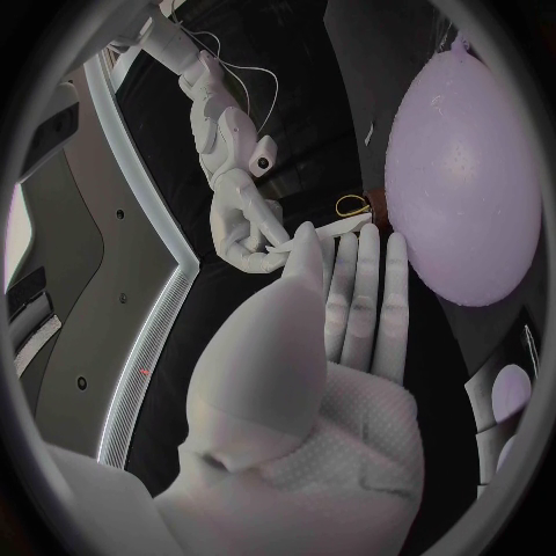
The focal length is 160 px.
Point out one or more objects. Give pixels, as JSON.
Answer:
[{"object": "balloon", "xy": [463, 184]}]

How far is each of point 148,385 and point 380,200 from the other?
1730 millimetres

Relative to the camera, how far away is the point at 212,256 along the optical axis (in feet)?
5.308

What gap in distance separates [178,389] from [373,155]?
1410 millimetres

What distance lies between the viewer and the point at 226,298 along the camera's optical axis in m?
1.138

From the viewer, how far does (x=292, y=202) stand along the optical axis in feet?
3.896

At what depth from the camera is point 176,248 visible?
142.9 cm

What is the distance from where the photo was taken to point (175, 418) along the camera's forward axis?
707mm

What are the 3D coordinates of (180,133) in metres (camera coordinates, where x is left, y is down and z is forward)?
(0.824, -0.967, 0.928)

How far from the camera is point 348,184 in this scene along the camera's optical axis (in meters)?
1.003

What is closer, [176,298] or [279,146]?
[279,146]

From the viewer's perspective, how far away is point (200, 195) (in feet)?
4.108

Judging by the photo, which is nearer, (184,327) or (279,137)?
(279,137)

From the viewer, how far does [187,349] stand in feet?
3.357

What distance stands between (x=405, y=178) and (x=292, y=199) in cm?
118.2

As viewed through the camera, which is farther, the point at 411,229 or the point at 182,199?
the point at 182,199

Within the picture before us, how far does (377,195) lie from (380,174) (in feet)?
0.590

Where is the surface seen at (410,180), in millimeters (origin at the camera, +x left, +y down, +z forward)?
(-92, -56, 79)
